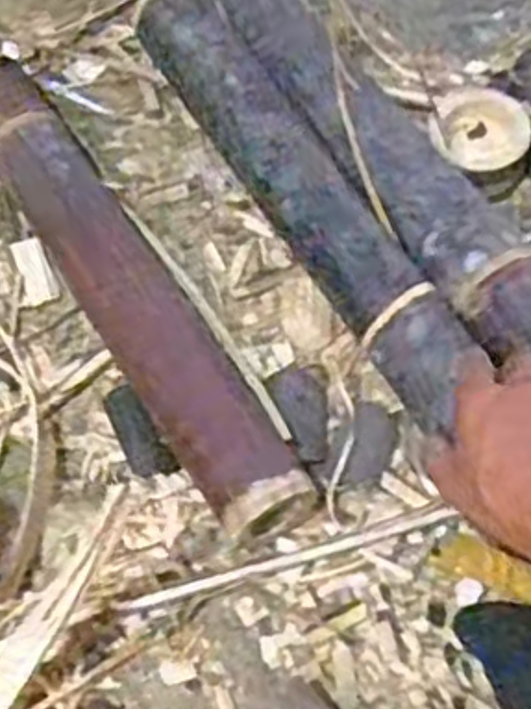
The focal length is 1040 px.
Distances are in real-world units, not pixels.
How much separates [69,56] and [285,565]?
449 mm

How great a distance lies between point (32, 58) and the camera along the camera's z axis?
83.5cm

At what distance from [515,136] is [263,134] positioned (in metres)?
0.189

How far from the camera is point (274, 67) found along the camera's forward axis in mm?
750

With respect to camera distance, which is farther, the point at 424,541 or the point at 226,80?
the point at 226,80

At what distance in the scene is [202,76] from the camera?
2.450ft

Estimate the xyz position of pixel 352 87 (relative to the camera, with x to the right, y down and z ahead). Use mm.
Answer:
(59, -181, 738)

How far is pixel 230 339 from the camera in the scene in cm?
71.2

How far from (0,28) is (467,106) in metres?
0.374

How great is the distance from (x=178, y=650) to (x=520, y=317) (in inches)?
11.38

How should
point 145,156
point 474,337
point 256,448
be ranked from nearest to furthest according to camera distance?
point 256,448 → point 474,337 → point 145,156

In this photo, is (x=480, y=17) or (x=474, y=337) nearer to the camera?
(x=474, y=337)

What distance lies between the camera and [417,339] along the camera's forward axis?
0.657m

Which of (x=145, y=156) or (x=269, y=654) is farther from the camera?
(x=145, y=156)

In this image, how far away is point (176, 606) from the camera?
613 mm

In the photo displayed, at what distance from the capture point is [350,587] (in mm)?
631

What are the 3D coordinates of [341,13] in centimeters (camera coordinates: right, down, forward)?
(5.7, -26.2, 83.6)

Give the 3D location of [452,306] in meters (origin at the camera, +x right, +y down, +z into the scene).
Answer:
(0.119, -0.030, 0.684)

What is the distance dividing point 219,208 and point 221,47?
11.1cm

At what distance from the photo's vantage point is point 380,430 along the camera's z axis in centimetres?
68.4

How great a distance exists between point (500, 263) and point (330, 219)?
11.6cm

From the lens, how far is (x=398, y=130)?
2.409 feet

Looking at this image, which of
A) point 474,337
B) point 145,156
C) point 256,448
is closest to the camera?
point 256,448
